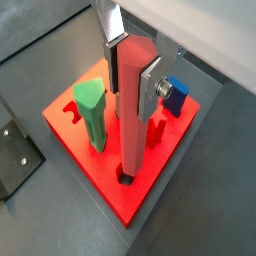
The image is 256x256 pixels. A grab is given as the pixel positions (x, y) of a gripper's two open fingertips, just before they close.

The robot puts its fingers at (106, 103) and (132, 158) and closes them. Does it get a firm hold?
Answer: No

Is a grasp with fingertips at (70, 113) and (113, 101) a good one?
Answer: Yes

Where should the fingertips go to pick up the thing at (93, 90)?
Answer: [[71, 119], [114, 105]]

